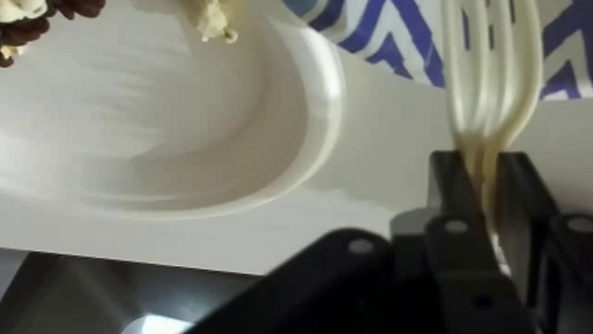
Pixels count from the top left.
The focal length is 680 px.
**How far apart, point to point, are the pale fork at (x=507, y=115) and the plate at (x=180, y=100) (inches)?**
About 6.2 in.

**The pale fork at (x=507, y=115): more than 4.7 in from the lens or not?**
yes

**Give an estimate of the distance between the point at (x=479, y=201) and the point at (x=350, y=206). In inches, please.**
Straight line: 7.7 in.

**checking depth order, the plate at (x=180, y=100) or the point at (x=273, y=296) nearer the camera?**
I'd say the point at (x=273, y=296).

**The point at (x=273, y=296) and the point at (x=288, y=36): distance (inches)?**
4.6 in or so.

**How far is the point at (x=350, y=206) from me, looking through this camera (inches)?**
Around 13.4 in.

**camera to the point at (x=208, y=242) distance pls
In inches, please.**
Its depth is about 16.2 in.

**Which of the point at (x=20, y=23) and the point at (x=479, y=201) is at the greater distance from the camera?**
I'd go with the point at (x=20, y=23).

